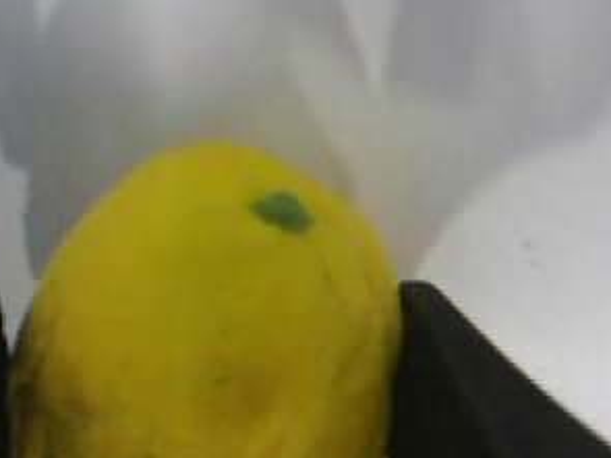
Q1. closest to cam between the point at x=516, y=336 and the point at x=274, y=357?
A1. point at x=274, y=357

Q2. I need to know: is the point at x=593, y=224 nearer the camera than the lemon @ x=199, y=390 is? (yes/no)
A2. no

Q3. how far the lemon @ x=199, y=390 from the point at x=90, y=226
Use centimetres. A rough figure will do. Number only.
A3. 3

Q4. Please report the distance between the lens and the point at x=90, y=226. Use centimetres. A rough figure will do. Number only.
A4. 12

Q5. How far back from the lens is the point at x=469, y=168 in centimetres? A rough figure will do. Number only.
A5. 13

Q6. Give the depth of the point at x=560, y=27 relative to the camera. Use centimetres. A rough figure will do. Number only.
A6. 12

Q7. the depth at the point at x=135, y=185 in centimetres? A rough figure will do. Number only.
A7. 13

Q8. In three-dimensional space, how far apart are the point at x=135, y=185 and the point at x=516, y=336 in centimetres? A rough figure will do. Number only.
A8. 6

